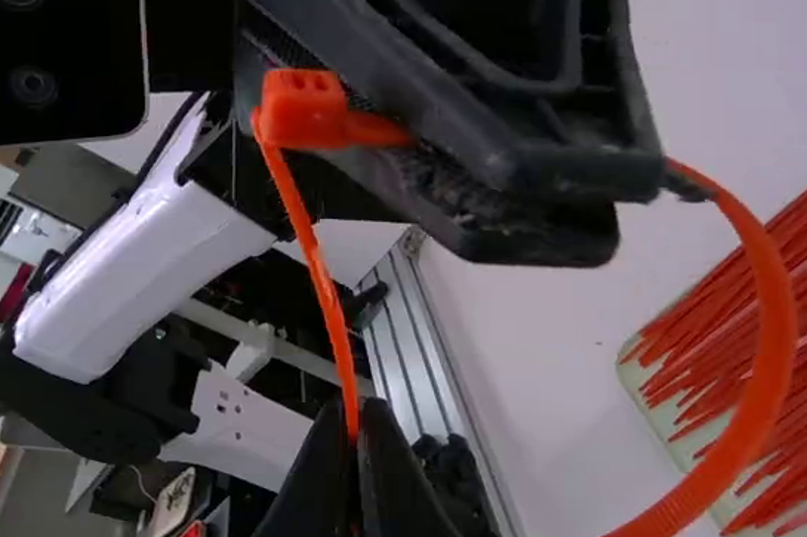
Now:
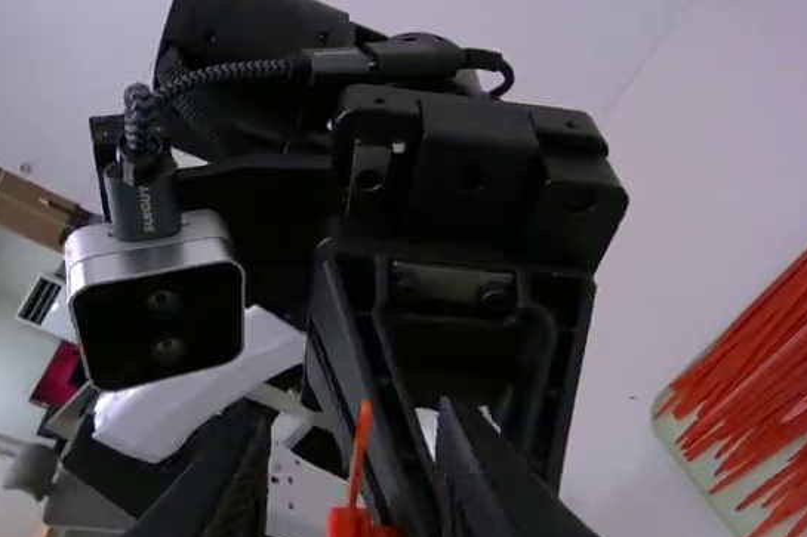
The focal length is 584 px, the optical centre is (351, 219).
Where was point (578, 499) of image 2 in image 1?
[534, 440]
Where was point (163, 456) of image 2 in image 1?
[93, 376]
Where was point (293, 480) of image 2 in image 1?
[241, 409]
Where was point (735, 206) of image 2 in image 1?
[723, 152]
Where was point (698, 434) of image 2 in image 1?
[662, 381]
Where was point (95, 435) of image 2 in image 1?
[17, 351]
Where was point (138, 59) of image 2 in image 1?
out of view
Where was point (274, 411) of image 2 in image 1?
[233, 342]
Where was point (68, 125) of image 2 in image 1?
hidden
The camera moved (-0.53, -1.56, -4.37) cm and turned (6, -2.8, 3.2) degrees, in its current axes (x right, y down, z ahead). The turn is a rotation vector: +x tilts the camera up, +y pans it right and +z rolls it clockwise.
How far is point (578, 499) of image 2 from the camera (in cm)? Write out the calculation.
In image 1: (534, 440)
Lens distortion: small
Without the rotation = (534, 440) rotated by (-6, 2.8, -3.2) degrees = (590, 505)
Shift in x = 590 - 578 = 12 px
Pixels from centre = 590 - 351 = 239 px
Depth = (focal length * move right - pixels from centre * move ahead) / shift = (584 * (-0.53) - 239 * (-4.37)) / 12 = (-309.52 - (-1044.43)) / 12 = 734.91 / 12 = 61.2 cm
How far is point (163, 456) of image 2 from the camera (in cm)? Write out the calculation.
In image 1: (93, 376)
Lens distortion: small
Without the rotation = (93, 376) rotated by (-6, 2.8, -3.2) degrees = (129, 454)
Shift in x = 129 - 163 = -34 px
Pixels from centre = 129 - 351 = -222 px
Depth = (focal length * move right - pixels from centre * move ahead) / shift = (584 * (-0.53) - (-222) * (-4.37)) / (-34) = (-309.52 - 970.14) / (-34) = -1279.66 / (-34) = 37.6 cm
